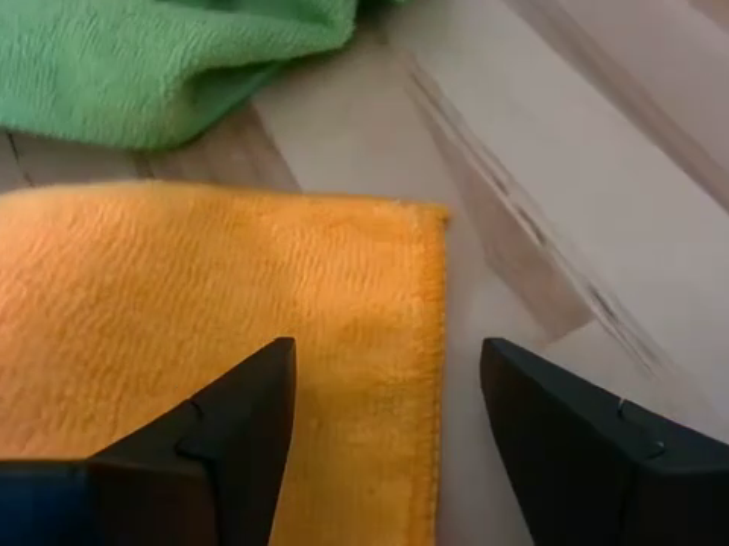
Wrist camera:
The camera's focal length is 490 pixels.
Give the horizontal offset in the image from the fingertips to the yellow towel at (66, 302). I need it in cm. Around 7.5 cm left.
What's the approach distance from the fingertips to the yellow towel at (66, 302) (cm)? Roughly 0.6 cm ahead of the tips.
